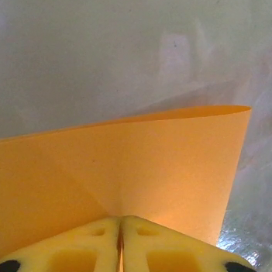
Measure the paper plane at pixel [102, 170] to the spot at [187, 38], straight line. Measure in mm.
46

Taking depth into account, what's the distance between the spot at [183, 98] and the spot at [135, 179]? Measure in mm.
30

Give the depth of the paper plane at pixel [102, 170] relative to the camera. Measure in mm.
82

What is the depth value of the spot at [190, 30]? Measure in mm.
89

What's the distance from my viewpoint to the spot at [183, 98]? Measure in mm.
97

